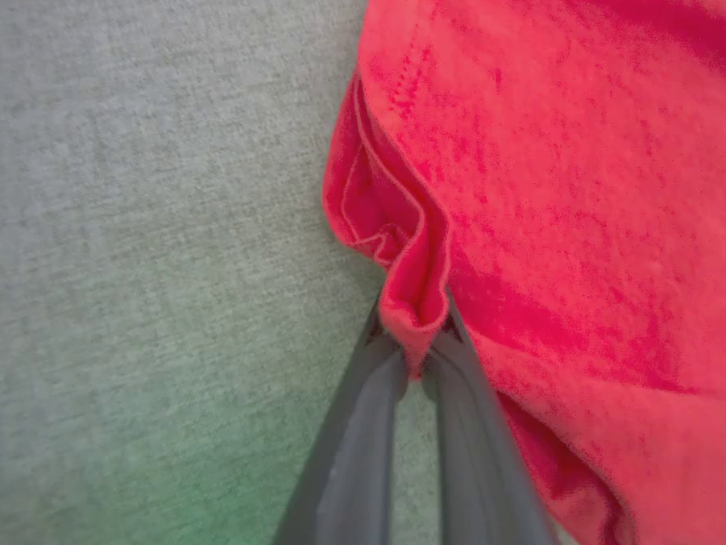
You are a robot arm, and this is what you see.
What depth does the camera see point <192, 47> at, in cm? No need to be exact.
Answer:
10
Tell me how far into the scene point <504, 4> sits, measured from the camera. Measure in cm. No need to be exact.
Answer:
11
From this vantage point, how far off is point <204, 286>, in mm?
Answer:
93
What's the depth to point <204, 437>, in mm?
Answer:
90
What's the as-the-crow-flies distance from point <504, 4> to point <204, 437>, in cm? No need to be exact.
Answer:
14
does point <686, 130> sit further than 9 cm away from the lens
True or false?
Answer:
true
